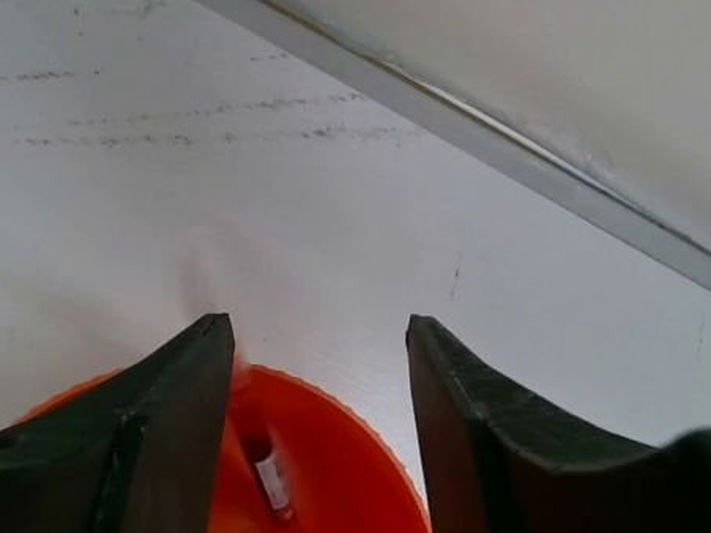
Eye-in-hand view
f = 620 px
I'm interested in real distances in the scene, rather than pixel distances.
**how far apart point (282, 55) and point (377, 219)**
around 95 millimeters

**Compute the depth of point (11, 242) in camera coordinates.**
around 254 millimeters

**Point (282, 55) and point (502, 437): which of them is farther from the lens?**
point (282, 55)

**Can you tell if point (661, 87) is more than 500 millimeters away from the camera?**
no

